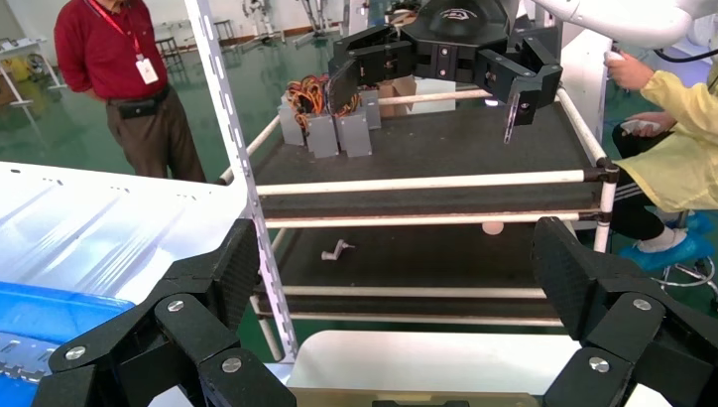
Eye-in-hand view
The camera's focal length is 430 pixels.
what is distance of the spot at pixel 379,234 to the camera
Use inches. Around 71 in.
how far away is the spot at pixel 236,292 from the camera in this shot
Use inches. The depth is 5 in.
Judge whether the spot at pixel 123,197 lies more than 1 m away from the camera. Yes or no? No
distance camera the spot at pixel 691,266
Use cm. Close to 186 cm.
